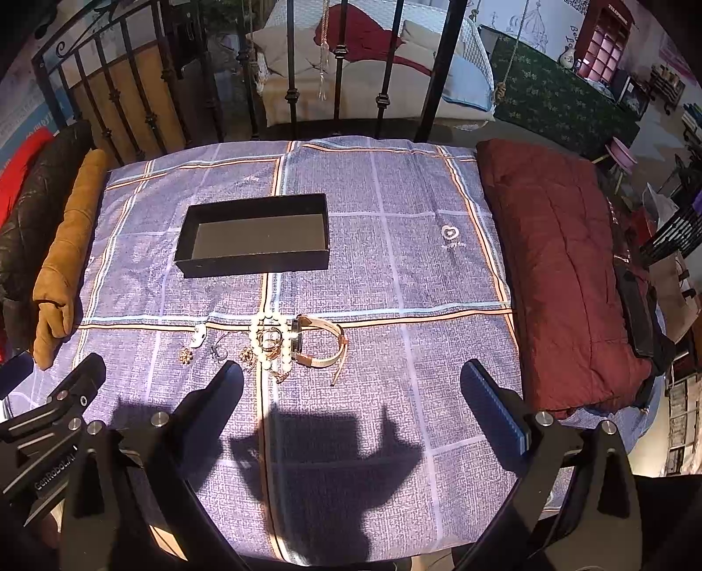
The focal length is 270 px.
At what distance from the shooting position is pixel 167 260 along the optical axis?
0.323 m

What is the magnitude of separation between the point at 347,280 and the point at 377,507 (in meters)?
0.264

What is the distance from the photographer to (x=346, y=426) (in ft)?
0.800

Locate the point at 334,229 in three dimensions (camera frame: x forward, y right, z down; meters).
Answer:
(0.372, -0.021, -0.076)

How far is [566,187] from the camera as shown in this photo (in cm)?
33.4

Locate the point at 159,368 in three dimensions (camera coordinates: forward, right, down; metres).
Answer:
(0.253, -0.227, 0.101)

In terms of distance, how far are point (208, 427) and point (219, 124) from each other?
79.4 centimetres

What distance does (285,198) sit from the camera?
34.4 centimetres

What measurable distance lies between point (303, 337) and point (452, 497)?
0.246 meters

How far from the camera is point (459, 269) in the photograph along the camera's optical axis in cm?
34.5

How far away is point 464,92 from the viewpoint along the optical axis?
2.950 ft

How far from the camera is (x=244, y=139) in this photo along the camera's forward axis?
4.032 ft

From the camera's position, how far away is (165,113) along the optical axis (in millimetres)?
532

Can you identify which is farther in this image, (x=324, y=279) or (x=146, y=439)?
(x=324, y=279)

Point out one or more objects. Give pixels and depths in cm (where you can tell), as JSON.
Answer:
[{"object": "wristwatch", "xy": [318, 345], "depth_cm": 29.4}, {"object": "black box", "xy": [257, 235], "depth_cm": 35.8}, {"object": "pearl bracelet", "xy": [270, 341]}]

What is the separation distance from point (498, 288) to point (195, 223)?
0.444m

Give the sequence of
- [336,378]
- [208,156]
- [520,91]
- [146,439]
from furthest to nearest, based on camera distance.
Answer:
[520,91]
[208,156]
[336,378]
[146,439]

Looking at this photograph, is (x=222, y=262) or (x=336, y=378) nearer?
(x=336, y=378)
